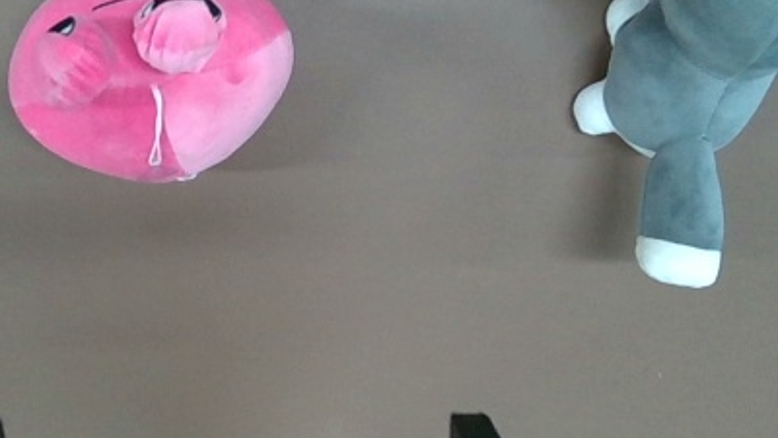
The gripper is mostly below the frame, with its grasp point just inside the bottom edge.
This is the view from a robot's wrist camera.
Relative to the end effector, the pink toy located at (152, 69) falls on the left.
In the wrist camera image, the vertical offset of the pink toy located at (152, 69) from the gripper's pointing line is 8cm up.
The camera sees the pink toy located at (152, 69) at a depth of 43cm.
